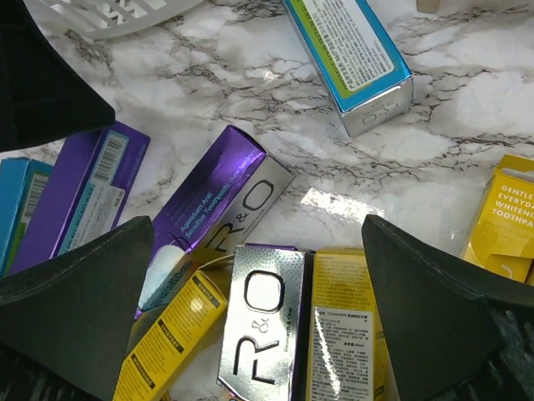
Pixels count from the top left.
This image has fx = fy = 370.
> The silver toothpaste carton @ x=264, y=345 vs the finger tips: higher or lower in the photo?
Lower
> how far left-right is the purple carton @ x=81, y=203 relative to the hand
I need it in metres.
Left: 0.143 metres
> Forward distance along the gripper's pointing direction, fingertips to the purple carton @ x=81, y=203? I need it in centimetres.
9.3 centimetres
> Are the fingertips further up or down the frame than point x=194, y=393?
Up
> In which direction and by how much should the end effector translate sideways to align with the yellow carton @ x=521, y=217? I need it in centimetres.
Right: 13.1 centimetres
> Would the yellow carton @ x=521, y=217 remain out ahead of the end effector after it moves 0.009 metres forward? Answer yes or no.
Yes
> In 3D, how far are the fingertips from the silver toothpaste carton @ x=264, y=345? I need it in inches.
3.8 inches
